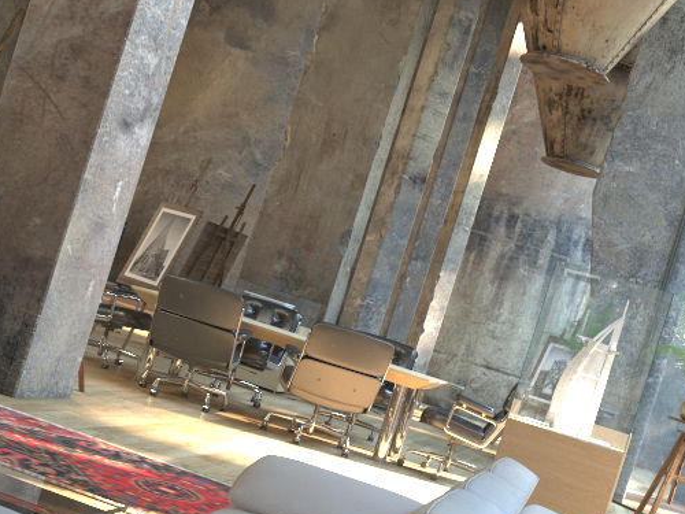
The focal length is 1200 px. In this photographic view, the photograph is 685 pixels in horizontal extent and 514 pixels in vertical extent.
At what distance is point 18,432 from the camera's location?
5456mm

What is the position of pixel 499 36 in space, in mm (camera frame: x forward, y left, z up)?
(14459, -1869, 2615)

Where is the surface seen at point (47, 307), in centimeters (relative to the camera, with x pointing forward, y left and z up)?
(659, 161, -28)

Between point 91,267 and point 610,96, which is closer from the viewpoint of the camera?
point 91,267

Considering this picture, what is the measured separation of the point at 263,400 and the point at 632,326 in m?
50.0

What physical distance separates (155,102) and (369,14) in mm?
6825

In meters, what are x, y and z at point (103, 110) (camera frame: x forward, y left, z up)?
(6.60, 1.29, 0.79)

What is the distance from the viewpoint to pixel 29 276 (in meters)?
6.57

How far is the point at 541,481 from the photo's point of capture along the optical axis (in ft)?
19.3

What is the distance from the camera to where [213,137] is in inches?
816

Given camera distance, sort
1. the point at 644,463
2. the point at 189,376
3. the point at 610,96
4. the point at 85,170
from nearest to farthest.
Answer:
the point at 85,170 → the point at 189,376 → the point at 610,96 → the point at 644,463

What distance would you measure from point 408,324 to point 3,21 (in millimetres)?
10872

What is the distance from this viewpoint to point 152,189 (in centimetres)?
2090

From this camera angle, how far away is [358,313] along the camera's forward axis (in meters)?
12.4

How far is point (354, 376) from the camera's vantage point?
8403mm

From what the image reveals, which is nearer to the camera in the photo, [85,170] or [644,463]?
[85,170]

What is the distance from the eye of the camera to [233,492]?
129 inches

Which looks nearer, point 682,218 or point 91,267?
point 91,267

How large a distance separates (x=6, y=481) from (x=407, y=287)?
36.3 ft

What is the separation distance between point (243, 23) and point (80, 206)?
1468 cm

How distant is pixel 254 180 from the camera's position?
20.7m

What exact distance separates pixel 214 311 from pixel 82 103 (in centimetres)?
233

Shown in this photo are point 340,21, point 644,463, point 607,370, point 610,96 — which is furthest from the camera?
point 644,463
